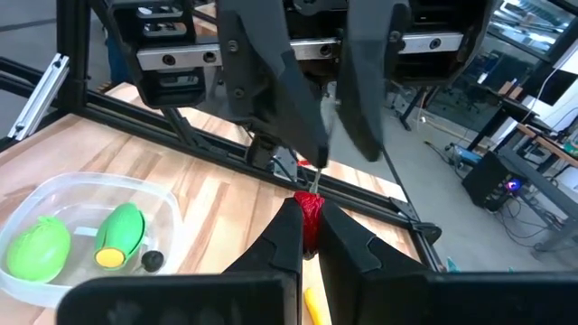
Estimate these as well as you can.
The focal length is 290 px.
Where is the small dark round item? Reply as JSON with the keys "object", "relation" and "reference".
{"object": "small dark round item", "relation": "in", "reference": "clear plastic container"}
Is the separation between the spot at <409, 117> and the camera under 7.1 m?
Yes.
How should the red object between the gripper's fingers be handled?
Hold it with a gentle, steady grip so that it isn't crushed or dropped.
How far does the camera sit from the small dark ball seen at <152, 260>? In metres, please. No need to be exact.
0.3
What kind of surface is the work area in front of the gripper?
It is a light wooden tabletop with visible grain and strips of different shades.
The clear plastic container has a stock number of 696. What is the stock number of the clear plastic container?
The clear plastic container's stock number is 696.
